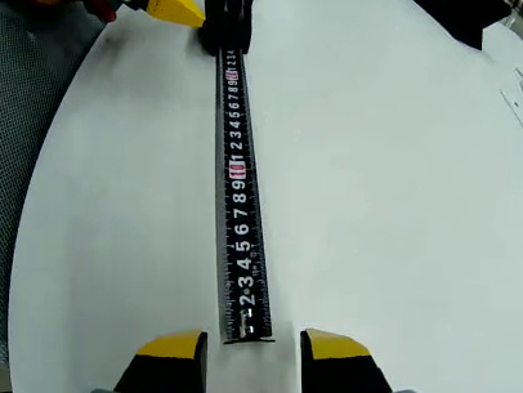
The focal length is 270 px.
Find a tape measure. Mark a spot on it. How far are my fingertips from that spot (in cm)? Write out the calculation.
Where the fingertips would meet: at (253, 329), depth ~ 12.5 cm
Tape measure: at (241, 258), depth ~ 14.4 cm
Forward = object depth - fingertip depth = 14.4 - 12.5 = 1.9 cm
Right of the fingertips ~ -0.6 cm
Down from the fingertips ~ -3.3 cm
Straight-line distance = sqrt(forward**2 + right**2 + down**2) = sqrt(1.9**2 + (-0.6)**2 + (-3.3)**2) = 3.9 cm
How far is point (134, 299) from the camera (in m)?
0.149
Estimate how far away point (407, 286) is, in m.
0.149
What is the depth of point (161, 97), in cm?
22.0
